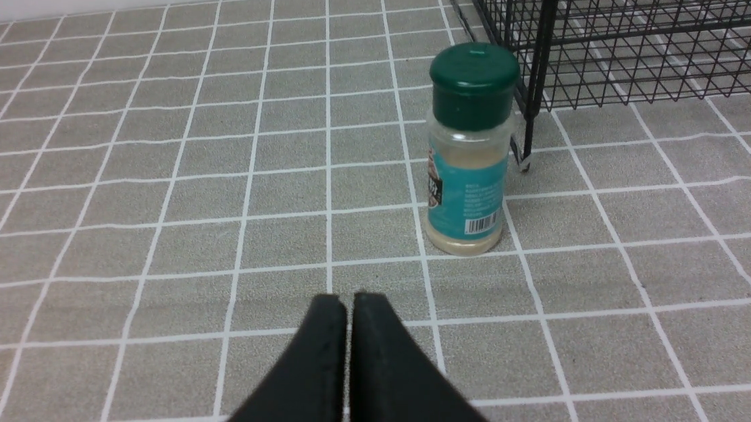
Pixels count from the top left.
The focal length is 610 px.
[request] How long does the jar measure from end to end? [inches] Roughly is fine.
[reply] 4 inches.
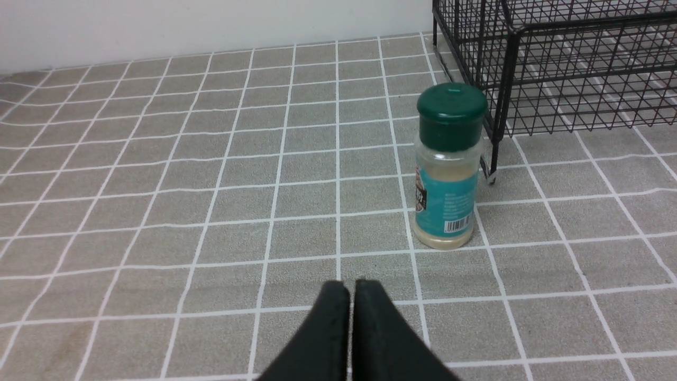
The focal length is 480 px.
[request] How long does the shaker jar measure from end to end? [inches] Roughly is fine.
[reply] 4 inches.
